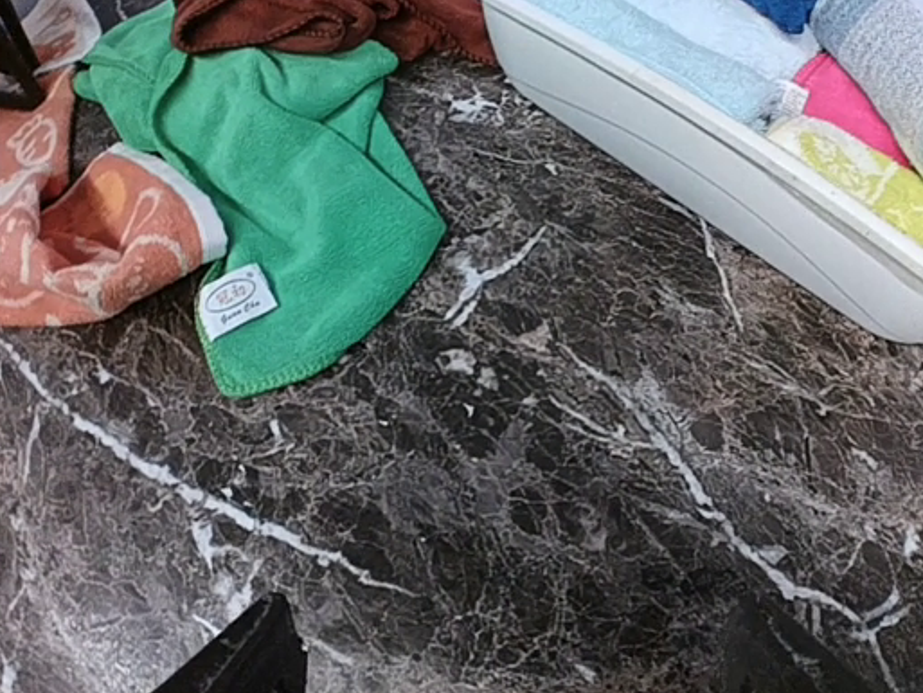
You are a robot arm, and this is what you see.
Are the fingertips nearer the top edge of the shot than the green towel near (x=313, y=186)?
No.
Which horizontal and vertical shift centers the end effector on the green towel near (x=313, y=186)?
Left by 3.7 inches / up by 0.9 inches.
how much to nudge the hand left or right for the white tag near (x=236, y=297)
Left by 4.8 inches.
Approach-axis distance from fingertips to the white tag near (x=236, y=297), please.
6.8 inches.
